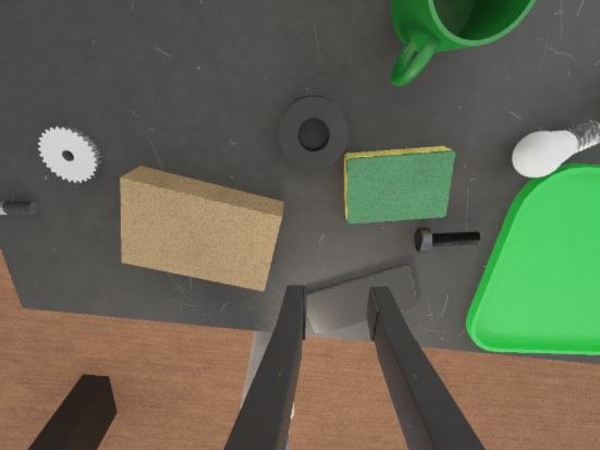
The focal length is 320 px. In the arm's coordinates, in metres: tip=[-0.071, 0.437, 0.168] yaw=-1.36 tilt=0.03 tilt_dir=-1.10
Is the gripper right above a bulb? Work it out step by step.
Bulb: pixel (553, 147)
Where the gripper would land: (315, 156)
Error right in the picture ≈ 0.230 m
Error up in the picture ≈ 0.017 m
Picture right, in the arm's axes = (cos(yaw), sin(yaw)) = (cos(-1.36), sin(-1.36)) = (0.209, -0.978)
Picture up, in the arm's axes = (-sin(yaw), cos(yaw)) = (0.978, 0.209)
Move = error right * picture right + error up * picture up = 0.230 * (0.209, -0.978) + 0.017 * (0.978, 0.209) = (0.065, -0.221) m
Target = tip + move = (-0.071, 0.437) + (0.065, -0.221) = (-0.006, 0.216) m
Length of the move = sqrt(0.065^2 + (-0.221)^2) = 0.230 m
Lined up (within 0.02 m)? 0.230 >= 0.02, so no
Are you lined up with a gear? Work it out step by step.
Gear: pixel (61, 158)
Where the gripper would land: (315, 156)
Error right in the picture ≈ -0.264 m
Error up in the picture ≈ -0.009 m
Picture right, in the arm's axes = (cos(yaw), sin(yaw)) = (cos(-1.36), sin(-1.36)) = (0.209, -0.978)
Picture up, in the arm's axes = (-sin(yaw), cos(yaw)) = (0.978, 0.209)
Move = error right * picture right + error up * picture up = -0.264 * (0.209, -0.978) + (-0.009) * (0.978, 0.209) = (-0.064, 0.256) m
Target = tip + move = (-0.071, 0.437) + (-0.064, 0.256) = (-0.135, 0.693) m
Length of the move = sqrt((-0.064)^2 + 0.256^2) = 0.264 m
Lined up (within 0.02 m)? 0.264 >= 0.02, so no
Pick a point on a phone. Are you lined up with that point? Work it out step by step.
Phone: pixel (352, 298)
Where the gripper would land: (315, 156)
Error right in the picture ≈ 0.056 m
Error up in the picture ≈ -0.189 m
Picture right, in the arm's axes = (cos(yaw), sin(yaw)) = (cos(-1.36), sin(-1.36)) = (0.209, -0.978)
Picture up, in the arm's axes = (-sin(yaw), cos(yaw)) = (0.978, 0.209)
Move = error right * picture right + error up * picture up = 0.056 * (0.209, -0.978) + (-0.189) * (0.978, 0.209) = (-0.173, -0.094) m
Target = tip + move = (-0.071, 0.437) + (-0.173, -0.094) = (-0.244, 0.343) m
Length of the move = sqrt((-0.173)^2 + (-0.094)^2) = 0.197 m
Lined up (within 0.02 m)? 0.197 >= 0.02, so no
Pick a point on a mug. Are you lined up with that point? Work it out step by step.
Mug: pixel (457, 20)
Where the gripper would land: (315, 156)
Error right in the picture ≈ 0.126 m
Error up in the picture ≈ 0.119 m
Picture right, in the arm's axes = (cos(yaw), sin(yaw)) = (cos(-1.36), sin(-1.36)) = (0.209, -0.978)
Picture up, in the arm's axes = (-sin(yaw), cos(yaw)) = (0.978, 0.209)
Move = error right * picture right + error up * picture up = 0.126 * (0.209, -0.978) + 0.119 * (0.978, 0.209) = (0.143, -0.098) m
Target = tip + move = (-0.071, 0.437) + (0.143, -0.098) = (0.072, 0.339) m
Length of the move = sqrt(0.143^2 + (-0.098)^2) = 0.173 m
Lined up (within 0.02 m)? 0.173 >= 0.02, so no
